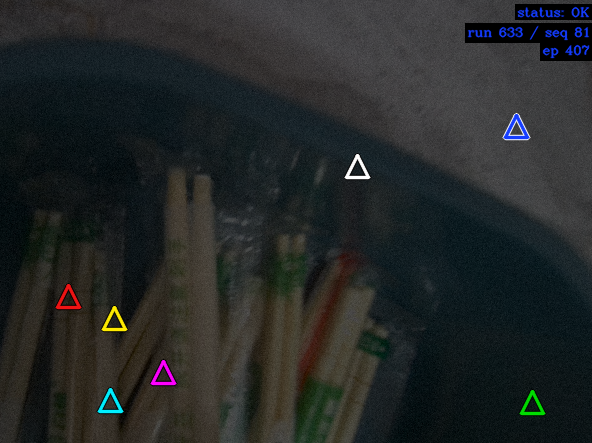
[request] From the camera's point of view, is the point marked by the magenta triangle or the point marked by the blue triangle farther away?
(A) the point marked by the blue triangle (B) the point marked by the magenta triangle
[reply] A
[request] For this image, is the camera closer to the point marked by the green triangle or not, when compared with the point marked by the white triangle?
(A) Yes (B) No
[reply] B
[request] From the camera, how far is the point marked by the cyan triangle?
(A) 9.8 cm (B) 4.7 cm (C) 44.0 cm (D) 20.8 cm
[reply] A
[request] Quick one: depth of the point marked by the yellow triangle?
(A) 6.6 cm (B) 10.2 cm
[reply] B
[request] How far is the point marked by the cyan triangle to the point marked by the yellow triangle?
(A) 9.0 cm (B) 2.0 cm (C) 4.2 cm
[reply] B
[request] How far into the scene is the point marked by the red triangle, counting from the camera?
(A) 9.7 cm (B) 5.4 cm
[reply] A
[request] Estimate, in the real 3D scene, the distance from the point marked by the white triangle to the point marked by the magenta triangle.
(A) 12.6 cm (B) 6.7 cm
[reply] B
